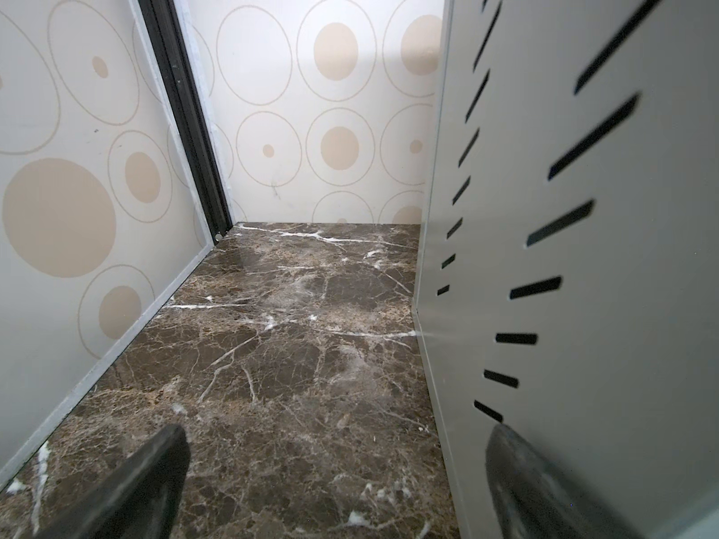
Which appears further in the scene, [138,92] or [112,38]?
[138,92]

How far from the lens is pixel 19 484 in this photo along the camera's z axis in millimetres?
181

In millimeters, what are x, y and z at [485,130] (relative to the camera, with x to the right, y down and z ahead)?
(52, -53, 129)

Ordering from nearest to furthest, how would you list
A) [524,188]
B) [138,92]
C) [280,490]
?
[524,188] < [280,490] < [138,92]

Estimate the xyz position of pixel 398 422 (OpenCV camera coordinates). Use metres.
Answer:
(0.027, 0.102, 0.217)

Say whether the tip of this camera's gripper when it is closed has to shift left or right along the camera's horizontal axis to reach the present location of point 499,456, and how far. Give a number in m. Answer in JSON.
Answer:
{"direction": "right", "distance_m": 0.048}

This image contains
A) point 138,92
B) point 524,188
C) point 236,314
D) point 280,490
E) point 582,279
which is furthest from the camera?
point 138,92

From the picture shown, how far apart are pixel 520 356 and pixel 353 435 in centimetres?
14.3

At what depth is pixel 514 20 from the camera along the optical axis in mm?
106

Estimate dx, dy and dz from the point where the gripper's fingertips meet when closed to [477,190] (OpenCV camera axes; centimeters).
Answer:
(6.0, -8.4, 4.6)

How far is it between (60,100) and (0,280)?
0.534 feet

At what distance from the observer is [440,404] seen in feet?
0.676

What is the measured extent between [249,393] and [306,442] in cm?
6.2

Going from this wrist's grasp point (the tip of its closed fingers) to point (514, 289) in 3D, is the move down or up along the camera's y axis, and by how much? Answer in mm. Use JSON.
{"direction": "up", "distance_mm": 44}

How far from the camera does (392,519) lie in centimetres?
17.2

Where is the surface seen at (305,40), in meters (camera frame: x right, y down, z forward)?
(-0.071, -0.274, 0.383)

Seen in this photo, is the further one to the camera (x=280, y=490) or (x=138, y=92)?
(x=138, y=92)

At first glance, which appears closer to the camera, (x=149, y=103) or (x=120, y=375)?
(x=120, y=375)

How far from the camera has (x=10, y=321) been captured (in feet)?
0.750

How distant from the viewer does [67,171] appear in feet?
0.886

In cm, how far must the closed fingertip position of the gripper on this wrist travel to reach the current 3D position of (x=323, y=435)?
13.0

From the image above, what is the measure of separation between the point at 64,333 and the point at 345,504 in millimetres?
303

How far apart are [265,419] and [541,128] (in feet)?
0.738

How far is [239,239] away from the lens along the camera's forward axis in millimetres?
432

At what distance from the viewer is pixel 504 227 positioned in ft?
0.380

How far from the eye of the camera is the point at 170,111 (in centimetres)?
40.3

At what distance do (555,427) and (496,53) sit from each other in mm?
122
